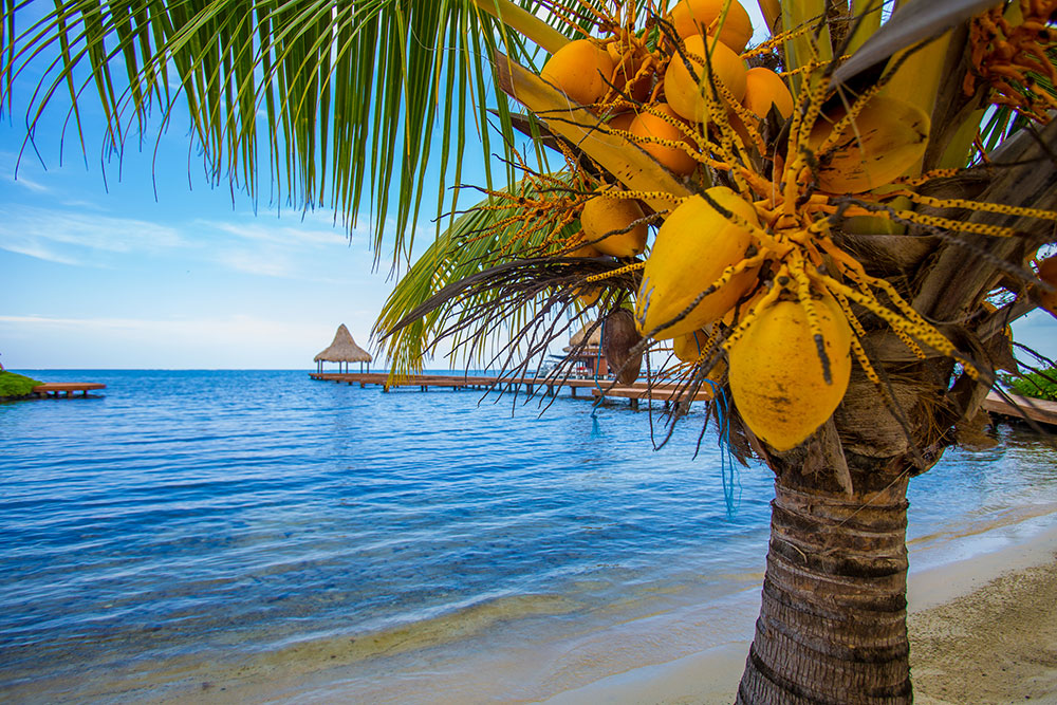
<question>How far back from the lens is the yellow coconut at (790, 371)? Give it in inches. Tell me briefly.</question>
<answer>Roughly 39.5 inches.</answer>
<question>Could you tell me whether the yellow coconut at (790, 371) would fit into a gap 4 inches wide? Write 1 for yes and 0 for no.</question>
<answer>0</answer>
